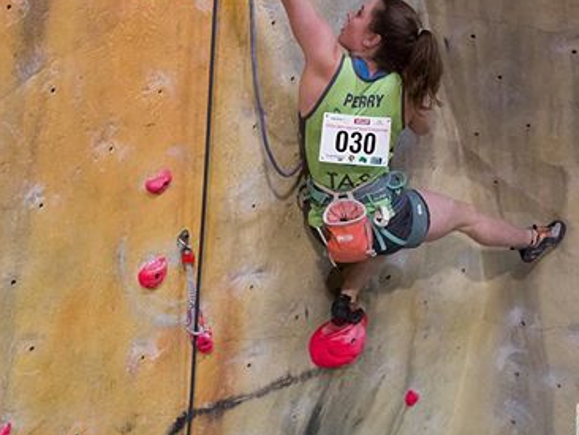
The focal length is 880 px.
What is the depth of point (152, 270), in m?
1.995
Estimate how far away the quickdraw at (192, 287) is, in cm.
209.2
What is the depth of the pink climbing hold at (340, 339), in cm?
237.3
